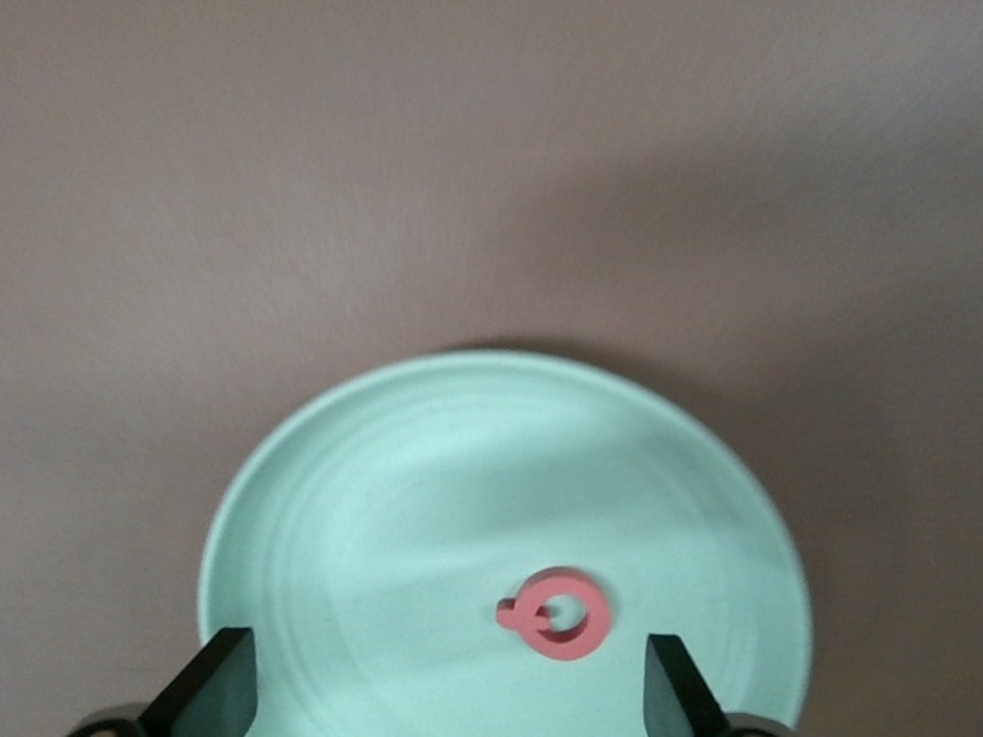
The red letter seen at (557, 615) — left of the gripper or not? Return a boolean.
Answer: false
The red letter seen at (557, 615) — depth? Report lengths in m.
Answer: 0.232
